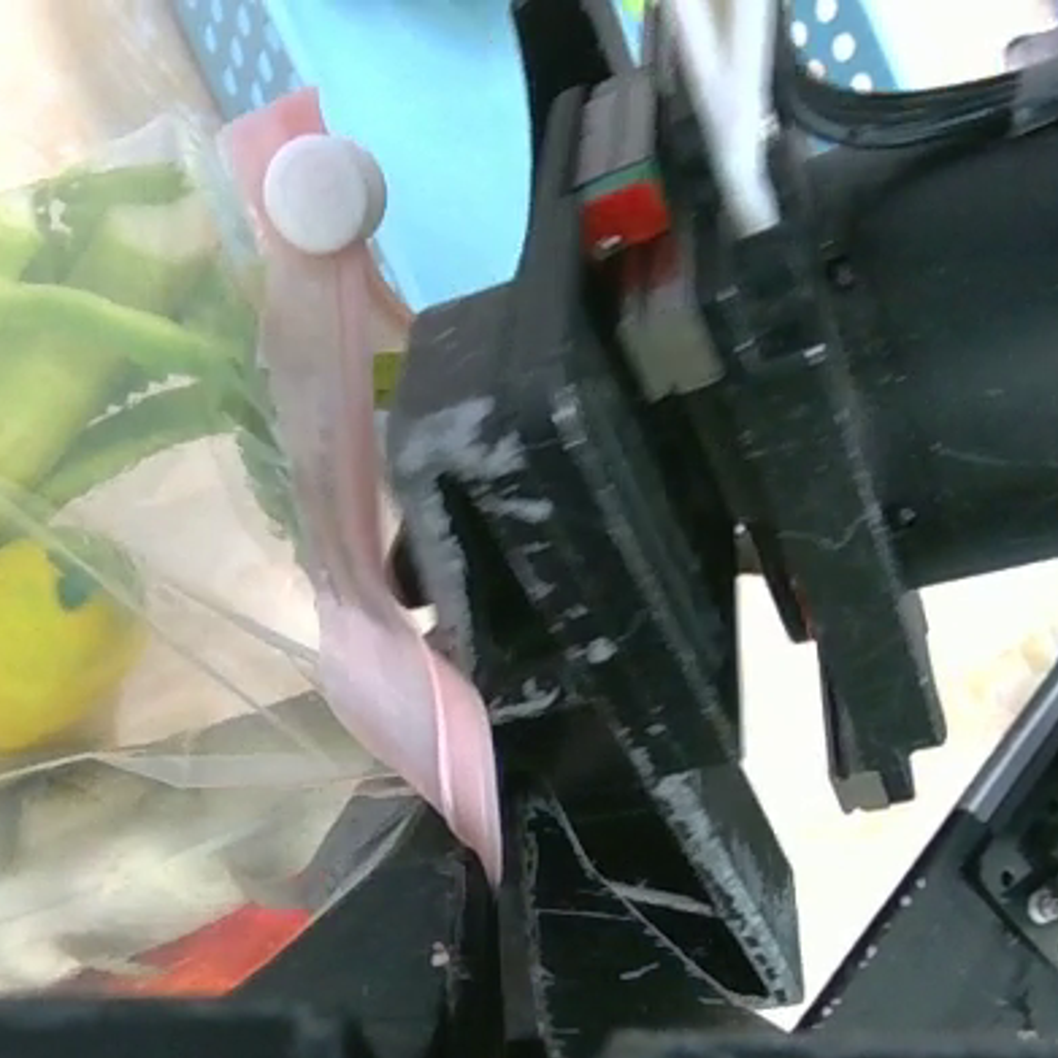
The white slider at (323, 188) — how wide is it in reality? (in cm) My estimate is 1.7 cm.
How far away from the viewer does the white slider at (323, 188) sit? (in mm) It's about 163 mm away.
